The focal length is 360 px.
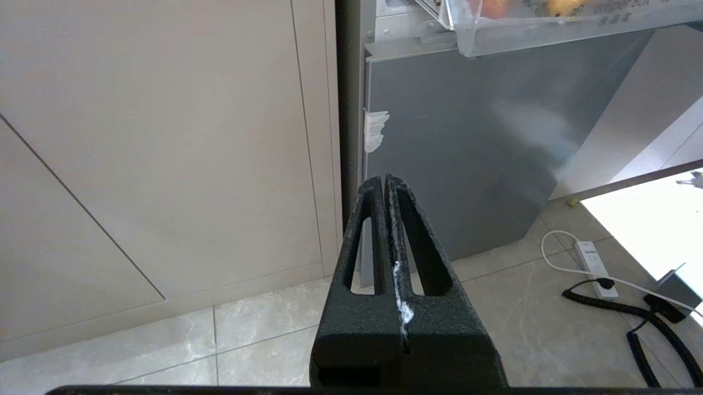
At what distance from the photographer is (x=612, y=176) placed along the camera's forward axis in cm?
132.8

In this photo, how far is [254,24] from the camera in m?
0.555

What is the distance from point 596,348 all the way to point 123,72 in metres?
1.336

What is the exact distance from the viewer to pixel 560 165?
3.285ft

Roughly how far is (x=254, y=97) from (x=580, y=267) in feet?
3.933

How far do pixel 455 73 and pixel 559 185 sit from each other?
2.762 ft

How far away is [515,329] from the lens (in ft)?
3.573

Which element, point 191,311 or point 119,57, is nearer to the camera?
point 119,57

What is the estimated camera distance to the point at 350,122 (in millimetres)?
752

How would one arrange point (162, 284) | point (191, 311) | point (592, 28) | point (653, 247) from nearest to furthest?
point (592, 28), point (162, 284), point (191, 311), point (653, 247)

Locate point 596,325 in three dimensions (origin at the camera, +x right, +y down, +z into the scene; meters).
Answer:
(0.756, 0.376, 1.096)

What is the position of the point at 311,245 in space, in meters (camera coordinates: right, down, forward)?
(-0.113, 0.126, 1.060)

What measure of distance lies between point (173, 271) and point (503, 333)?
956mm

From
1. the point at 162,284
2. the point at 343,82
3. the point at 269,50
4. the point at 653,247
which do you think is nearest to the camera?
the point at 269,50

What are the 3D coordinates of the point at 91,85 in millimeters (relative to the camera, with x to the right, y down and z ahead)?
(-389, -176, 543)

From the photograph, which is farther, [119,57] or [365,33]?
[365,33]

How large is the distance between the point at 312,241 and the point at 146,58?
0.638m

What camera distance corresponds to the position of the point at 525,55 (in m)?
0.655

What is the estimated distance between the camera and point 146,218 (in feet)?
2.541

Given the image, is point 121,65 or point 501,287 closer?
point 121,65

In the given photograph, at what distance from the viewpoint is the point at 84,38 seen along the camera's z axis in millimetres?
497

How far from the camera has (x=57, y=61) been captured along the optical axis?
1.665ft

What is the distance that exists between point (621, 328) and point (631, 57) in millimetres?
800
